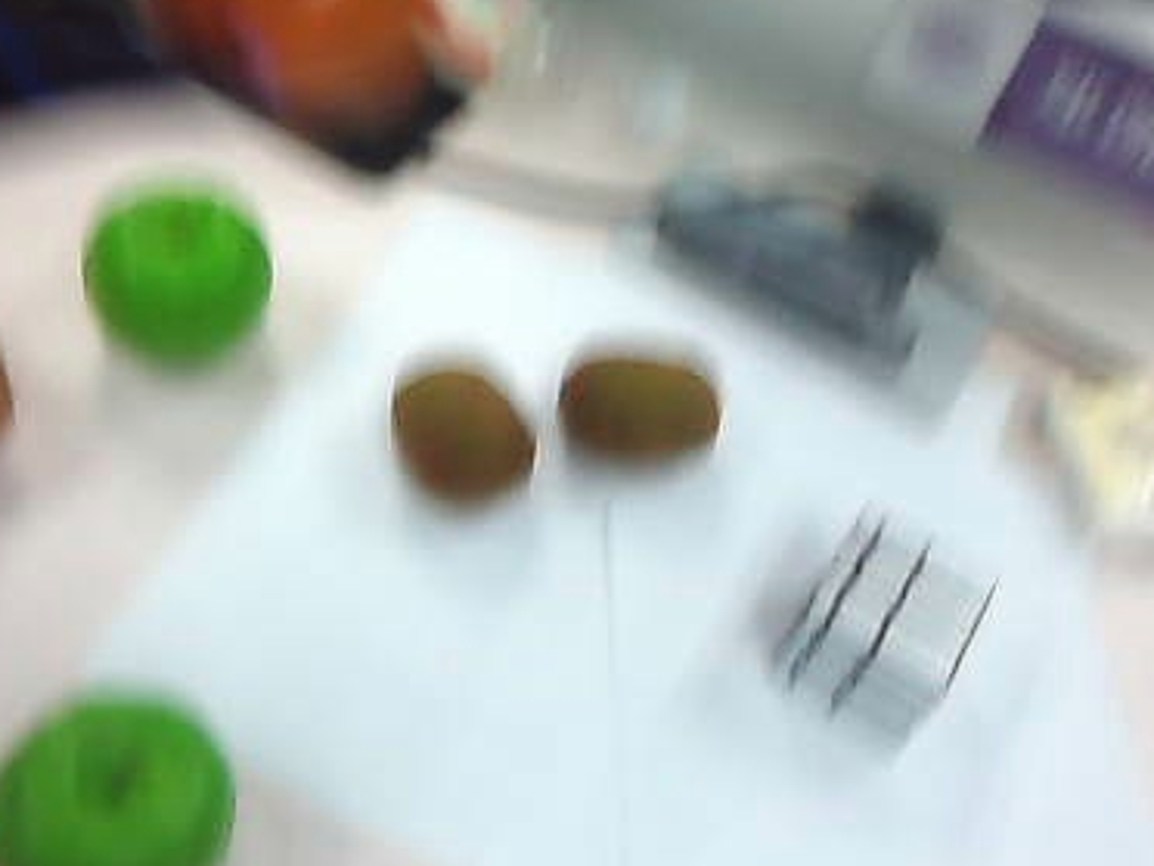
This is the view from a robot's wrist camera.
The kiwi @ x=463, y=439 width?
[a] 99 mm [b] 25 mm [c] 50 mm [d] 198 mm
[c] 50 mm
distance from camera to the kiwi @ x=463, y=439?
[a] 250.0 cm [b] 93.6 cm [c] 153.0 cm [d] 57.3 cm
[d] 57.3 cm
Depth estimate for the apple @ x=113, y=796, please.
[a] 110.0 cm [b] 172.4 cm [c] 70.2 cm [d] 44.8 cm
[d] 44.8 cm
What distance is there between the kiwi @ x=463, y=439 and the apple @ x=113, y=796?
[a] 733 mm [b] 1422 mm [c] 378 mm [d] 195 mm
[d] 195 mm
